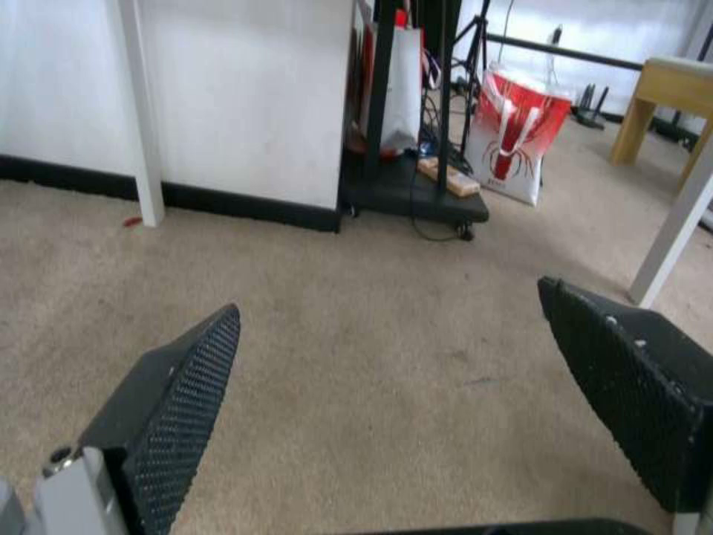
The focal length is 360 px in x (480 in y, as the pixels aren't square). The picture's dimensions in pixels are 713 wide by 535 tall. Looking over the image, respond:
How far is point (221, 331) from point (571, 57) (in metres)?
3.006

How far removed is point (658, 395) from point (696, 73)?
217.8 cm

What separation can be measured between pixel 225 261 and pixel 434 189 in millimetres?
574

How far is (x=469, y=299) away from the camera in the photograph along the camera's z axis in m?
0.801

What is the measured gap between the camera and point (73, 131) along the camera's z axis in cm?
82.1

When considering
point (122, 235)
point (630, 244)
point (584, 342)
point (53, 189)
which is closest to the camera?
point (584, 342)

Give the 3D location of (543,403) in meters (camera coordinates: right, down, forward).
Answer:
(0.315, 0.165, 0.615)

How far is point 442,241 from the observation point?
3.203 ft

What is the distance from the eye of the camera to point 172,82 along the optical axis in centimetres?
77.3

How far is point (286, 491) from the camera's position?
443 mm

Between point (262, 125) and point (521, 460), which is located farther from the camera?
point (262, 125)

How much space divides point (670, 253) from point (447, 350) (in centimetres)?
59.1

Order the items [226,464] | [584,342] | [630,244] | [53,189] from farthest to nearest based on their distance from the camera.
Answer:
[630,244] > [53,189] > [226,464] > [584,342]

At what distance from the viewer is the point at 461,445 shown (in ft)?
1.742

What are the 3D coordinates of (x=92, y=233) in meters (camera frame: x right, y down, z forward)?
(-0.573, -0.067, 0.765)

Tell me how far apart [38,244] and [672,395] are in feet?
3.147

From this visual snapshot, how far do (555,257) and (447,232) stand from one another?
313 millimetres

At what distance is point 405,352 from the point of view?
25.67 inches

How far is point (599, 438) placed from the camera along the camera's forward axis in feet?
1.907

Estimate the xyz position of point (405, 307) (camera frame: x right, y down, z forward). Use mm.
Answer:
(98, 51, 745)

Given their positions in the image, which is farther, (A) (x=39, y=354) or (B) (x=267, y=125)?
(B) (x=267, y=125)

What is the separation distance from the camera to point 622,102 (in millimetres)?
2784

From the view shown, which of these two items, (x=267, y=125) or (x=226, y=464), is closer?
(x=226, y=464)
